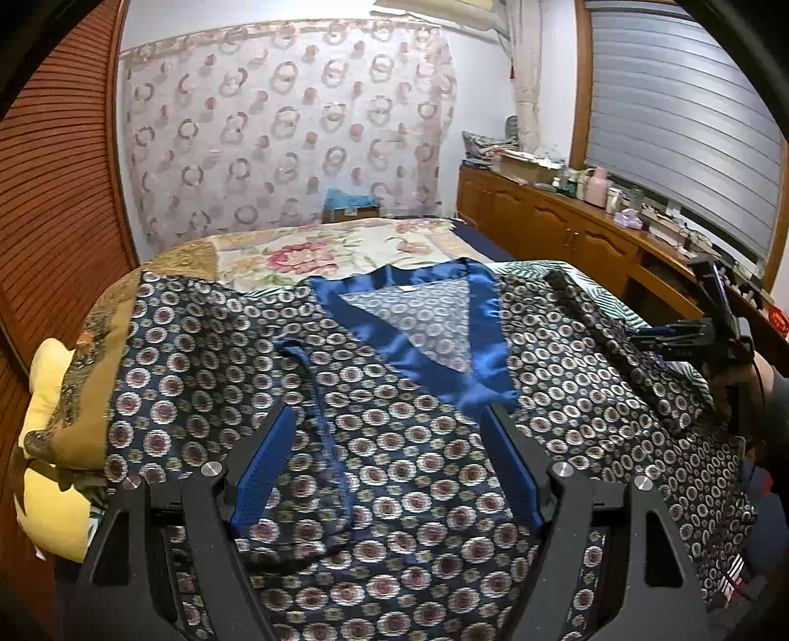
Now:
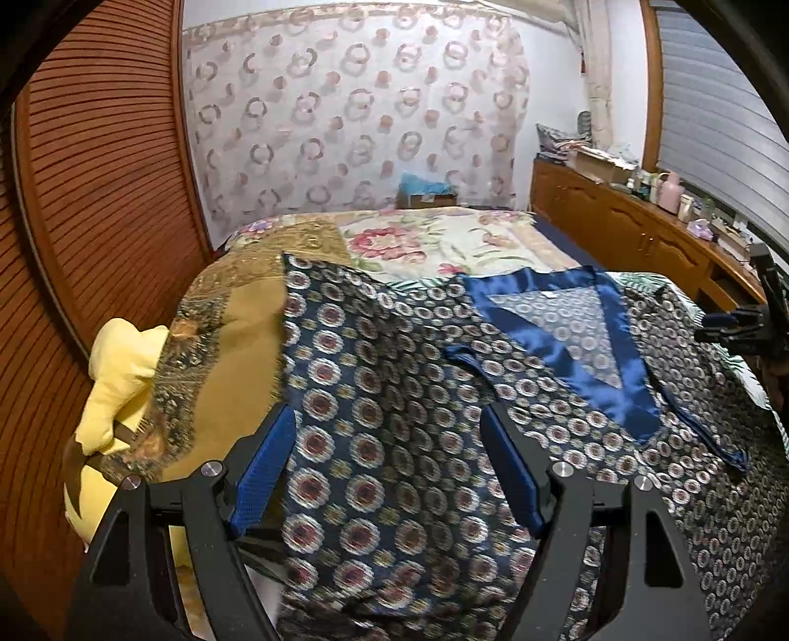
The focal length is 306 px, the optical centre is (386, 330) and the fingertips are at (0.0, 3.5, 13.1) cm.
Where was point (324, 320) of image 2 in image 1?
[158, 319]
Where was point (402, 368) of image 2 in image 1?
[226, 358]
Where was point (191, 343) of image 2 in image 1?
[88, 348]
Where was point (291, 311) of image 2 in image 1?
[135, 314]
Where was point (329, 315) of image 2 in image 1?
[162, 316]
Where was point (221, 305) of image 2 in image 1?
[110, 317]
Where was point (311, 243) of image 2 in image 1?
[184, 261]
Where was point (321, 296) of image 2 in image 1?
[158, 301]
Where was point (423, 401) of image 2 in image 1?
[243, 386]
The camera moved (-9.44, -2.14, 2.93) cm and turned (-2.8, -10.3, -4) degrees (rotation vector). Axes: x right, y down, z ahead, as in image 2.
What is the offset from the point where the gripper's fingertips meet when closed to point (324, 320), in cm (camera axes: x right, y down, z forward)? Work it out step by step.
In image 1: (158, 319)
Lens distortion: too large to triangulate
Depth ≈ 17.2 cm
Right of the camera = (x - centre x) × depth / focal length = (324 - 386) × 17.2 / 306 = -3.5 cm
Down from the camera = (y - centre y) × depth / focal length = (320 - 330) × 17.2 / 306 = -0.6 cm
Offset = (right, down, depth) - fingertips = (-3.5, -0.6, 17.2) - (0.0, 3.5, 13.1) = (-3.5, -4.1, 4.1) cm
Would closing now pinch that exact spot? no
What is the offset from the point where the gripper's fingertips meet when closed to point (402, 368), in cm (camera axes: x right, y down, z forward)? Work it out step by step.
In image 1: (226, 358)
Lens distortion: too large to triangulate
Depth ≈ 20.2 cm
Right of the camera = (x - centre x) × depth / focal length = (402 - 386) × 20.2 / 306 = 1.1 cm
Down from the camera = (y - centre y) × depth / focal length = (368 - 330) × 20.2 / 306 = 2.5 cm
Offset = (right, down, depth) - fingertips = (1.1, 2.5, 20.2) - (0.0, 3.5, 13.1) = (1.1, -1.0, 7.1) cm
Would closing now pinch that exact spot? no
